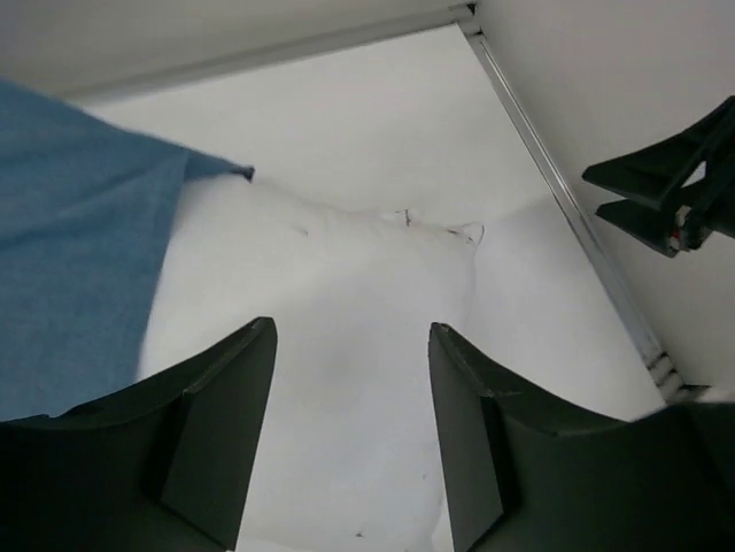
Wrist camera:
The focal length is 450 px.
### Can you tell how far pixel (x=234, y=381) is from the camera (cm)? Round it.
11

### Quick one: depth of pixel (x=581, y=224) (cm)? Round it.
71

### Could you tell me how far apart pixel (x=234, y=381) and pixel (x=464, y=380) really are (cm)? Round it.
5

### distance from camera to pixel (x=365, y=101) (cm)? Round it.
60

